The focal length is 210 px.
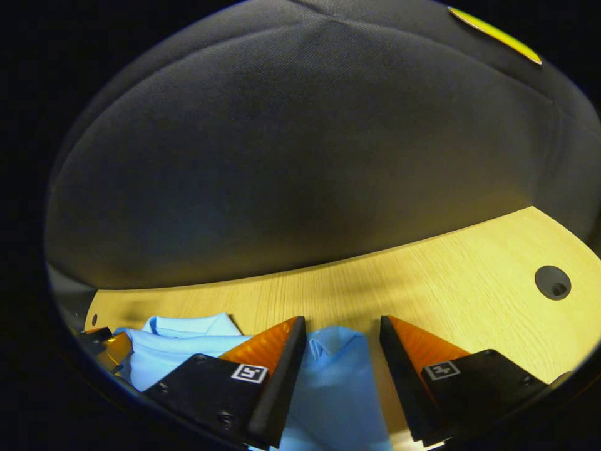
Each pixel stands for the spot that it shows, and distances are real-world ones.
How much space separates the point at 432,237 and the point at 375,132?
0.514 ft

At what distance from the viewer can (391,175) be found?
129mm

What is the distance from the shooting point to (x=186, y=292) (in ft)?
0.782

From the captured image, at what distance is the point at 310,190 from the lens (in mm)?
138

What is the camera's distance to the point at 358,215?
0.159 metres

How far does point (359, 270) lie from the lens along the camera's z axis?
18.9 centimetres

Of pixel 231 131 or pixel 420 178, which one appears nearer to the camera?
pixel 231 131

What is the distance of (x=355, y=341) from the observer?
122 millimetres

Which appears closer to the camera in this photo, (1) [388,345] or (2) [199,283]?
(1) [388,345]

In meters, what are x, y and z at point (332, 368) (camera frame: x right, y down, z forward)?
(0.016, 0.115, 0.107)

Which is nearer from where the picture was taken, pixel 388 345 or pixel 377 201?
pixel 388 345

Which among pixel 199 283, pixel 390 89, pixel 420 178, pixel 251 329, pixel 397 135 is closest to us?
pixel 390 89

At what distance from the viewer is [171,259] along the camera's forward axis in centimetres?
18.6

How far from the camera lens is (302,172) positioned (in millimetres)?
128

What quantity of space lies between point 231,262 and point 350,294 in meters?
0.124

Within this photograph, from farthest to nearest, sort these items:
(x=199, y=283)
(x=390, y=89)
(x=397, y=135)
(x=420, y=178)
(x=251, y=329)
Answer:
1. (x=199, y=283)
2. (x=251, y=329)
3. (x=420, y=178)
4. (x=397, y=135)
5. (x=390, y=89)

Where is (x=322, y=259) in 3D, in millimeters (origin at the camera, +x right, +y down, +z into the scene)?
(22, 40, 204)

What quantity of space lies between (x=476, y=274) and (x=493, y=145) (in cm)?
13.9

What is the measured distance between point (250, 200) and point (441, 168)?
5.89 inches

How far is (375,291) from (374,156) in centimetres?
12.8

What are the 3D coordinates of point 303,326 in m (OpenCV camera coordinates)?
(-0.001, 0.086, 0.134)

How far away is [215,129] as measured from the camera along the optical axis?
0.330ft

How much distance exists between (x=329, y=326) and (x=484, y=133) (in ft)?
0.746
